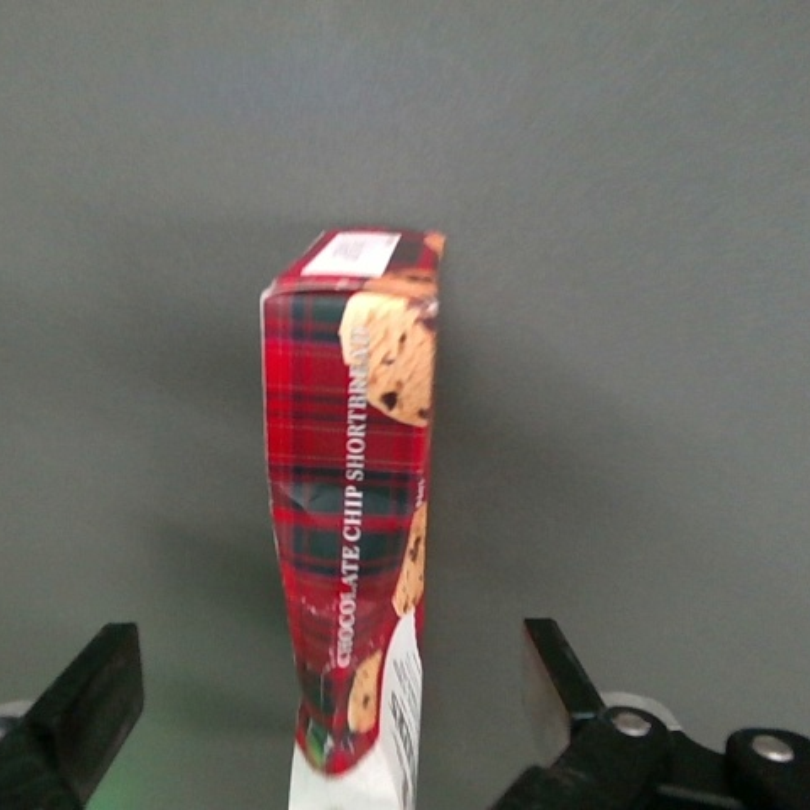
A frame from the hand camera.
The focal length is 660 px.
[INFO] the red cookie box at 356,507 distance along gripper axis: 8 mm
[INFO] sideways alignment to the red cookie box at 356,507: 8 mm to the right
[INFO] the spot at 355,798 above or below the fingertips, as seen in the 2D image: below
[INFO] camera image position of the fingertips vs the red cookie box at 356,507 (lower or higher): lower
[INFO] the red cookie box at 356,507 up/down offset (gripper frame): 28 mm up
